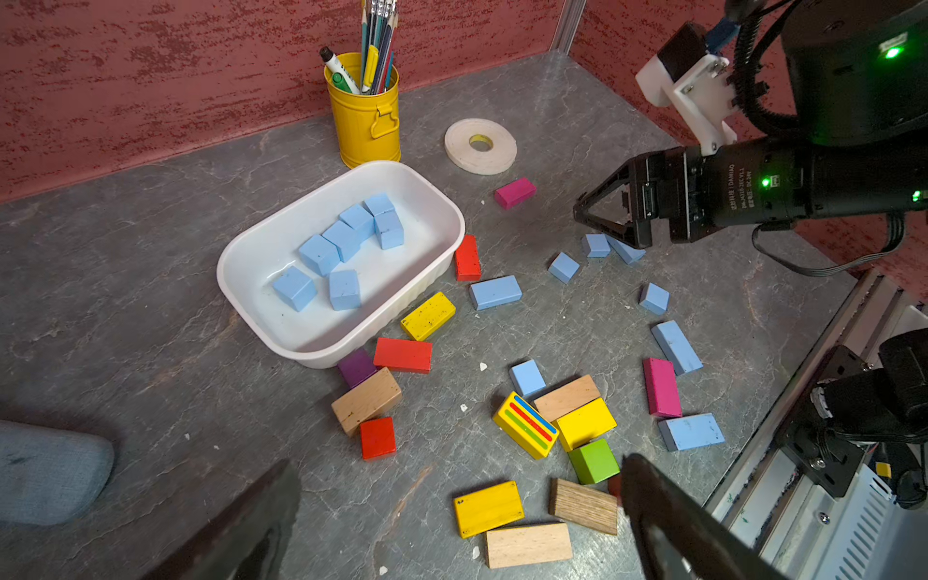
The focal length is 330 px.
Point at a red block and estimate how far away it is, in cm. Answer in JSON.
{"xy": [401, 355], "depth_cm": 34.9}
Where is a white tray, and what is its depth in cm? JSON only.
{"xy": [317, 335], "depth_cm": 36.0}
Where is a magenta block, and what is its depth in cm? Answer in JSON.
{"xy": [659, 369], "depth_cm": 38.0}
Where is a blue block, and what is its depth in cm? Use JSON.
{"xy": [668, 335], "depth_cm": 40.5}
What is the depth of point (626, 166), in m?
0.256
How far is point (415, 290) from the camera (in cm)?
35.8
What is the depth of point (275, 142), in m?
0.497
